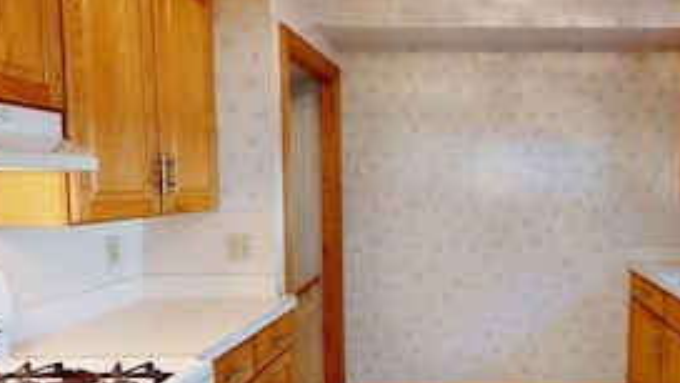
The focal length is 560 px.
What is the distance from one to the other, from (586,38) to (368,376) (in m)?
2.41

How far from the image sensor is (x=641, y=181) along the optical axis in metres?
3.11

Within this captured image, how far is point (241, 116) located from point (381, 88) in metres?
1.19

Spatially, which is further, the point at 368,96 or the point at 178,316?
the point at 368,96

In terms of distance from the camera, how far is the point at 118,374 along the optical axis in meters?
1.60

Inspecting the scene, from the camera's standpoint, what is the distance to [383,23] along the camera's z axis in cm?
303

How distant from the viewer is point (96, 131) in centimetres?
189

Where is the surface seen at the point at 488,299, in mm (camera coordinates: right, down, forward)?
(941, 671, 3356)

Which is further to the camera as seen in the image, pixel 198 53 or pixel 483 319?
pixel 483 319

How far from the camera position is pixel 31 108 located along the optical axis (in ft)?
5.43

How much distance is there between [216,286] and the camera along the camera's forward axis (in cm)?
254

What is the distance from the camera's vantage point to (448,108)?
3.38 meters

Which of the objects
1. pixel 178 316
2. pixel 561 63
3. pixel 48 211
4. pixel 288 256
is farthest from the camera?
pixel 561 63

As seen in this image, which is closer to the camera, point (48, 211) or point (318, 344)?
point (48, 211)

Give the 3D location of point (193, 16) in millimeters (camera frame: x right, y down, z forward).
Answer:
(-504, -658, 2408)

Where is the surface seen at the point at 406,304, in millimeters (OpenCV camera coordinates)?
(444, 705, 3483)

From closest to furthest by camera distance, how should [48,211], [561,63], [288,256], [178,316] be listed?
[48,211], [178,316], [288,256], [561,63]

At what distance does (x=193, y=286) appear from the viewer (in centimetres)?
256

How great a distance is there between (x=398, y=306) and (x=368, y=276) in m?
0.26

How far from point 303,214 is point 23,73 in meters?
2.02

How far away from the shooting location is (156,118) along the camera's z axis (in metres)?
2.17

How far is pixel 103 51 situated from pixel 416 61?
191cm

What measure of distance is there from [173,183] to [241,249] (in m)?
0.43
